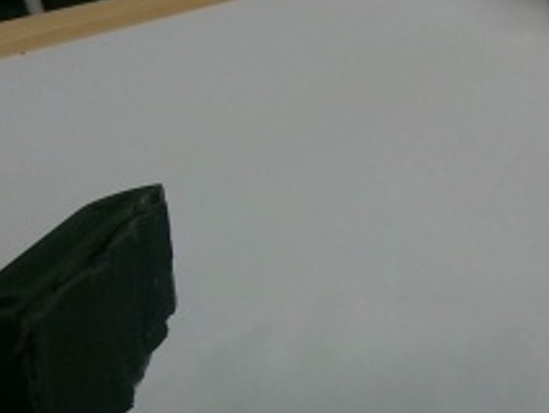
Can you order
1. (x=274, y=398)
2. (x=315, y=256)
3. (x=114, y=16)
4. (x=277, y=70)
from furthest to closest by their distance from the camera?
1. (x=114, y=16)
2. (x=277, y=70)
3. (x=315, y=256)
4. (x=274, y=398)

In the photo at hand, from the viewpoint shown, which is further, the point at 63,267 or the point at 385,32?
the point at 385,32

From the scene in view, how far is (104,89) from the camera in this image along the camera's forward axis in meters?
0.349

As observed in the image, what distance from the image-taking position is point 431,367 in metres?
0.202

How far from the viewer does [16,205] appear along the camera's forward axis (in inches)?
10.95

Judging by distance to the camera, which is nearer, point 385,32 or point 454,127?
point 454,127

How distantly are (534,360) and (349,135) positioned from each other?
15.5 centimetres

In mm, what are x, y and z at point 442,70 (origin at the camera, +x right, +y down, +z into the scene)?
(109, -89, 353)

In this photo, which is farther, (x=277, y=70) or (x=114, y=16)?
(x=114, y=16)

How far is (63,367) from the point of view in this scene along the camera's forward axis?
0.231ft

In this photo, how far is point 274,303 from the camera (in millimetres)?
228

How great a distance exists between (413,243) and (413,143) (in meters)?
0.075

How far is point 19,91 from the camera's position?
0.350m

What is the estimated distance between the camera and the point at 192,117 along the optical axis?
1.064 ft

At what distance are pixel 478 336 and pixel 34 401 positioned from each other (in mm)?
179

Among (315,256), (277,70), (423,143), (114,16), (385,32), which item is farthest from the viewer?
(114,16)

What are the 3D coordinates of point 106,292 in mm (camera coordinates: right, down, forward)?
(-22, 11, 79)

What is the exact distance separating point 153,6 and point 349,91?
0.219 metres

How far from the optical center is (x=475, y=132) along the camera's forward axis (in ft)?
0.994

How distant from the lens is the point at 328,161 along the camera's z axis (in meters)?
0.292

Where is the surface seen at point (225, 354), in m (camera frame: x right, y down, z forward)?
(-0.017, 0.055, 0.213)

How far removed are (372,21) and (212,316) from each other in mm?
271

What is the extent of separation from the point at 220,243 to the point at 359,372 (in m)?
0.086
